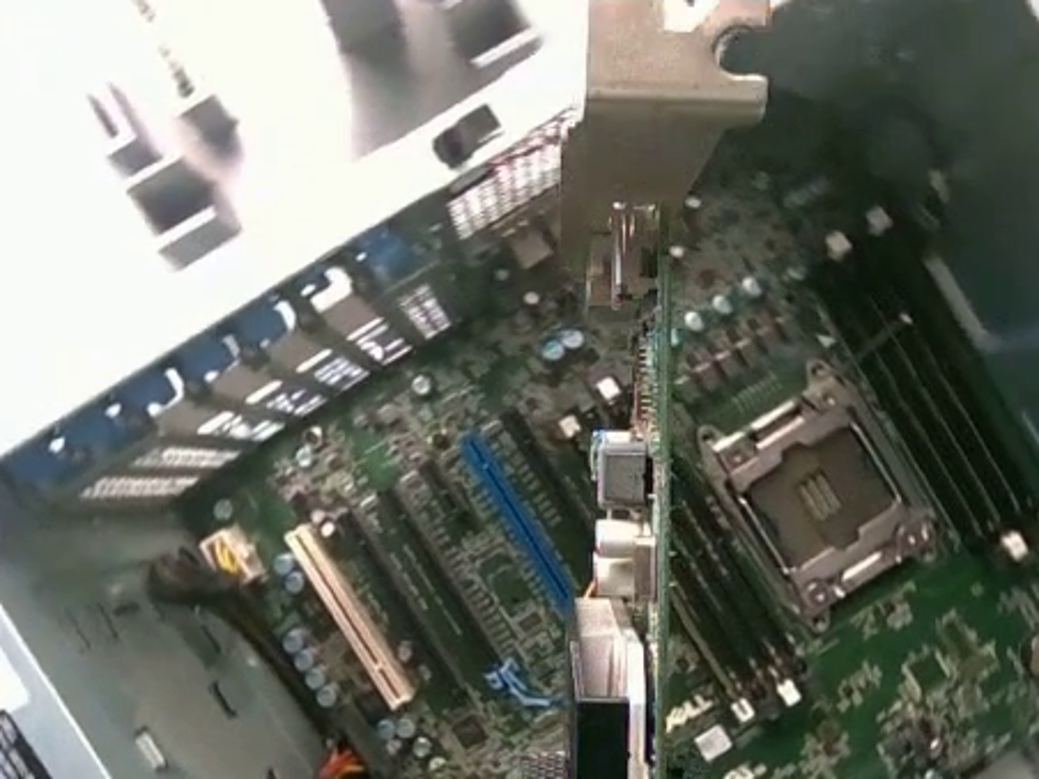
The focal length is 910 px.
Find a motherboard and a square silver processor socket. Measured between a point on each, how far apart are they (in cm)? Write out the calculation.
Motherboard: pixel (890, 603), depth: about 39.4 cm
Square silver processor socket: pixel (810, 481), depth: about 39.1 cm
Offset across the image: about 6.4 cm
Depth offset = 39.4 - 39.1 = 0.3 cm
Distance = sqrt(offset across the image^2 + depth offset^2) = sqrt(6.4^2 + 0.3^2) = 6.4 cm
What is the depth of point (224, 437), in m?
0.337
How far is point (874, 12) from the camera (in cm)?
27.5
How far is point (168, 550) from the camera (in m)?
0.358
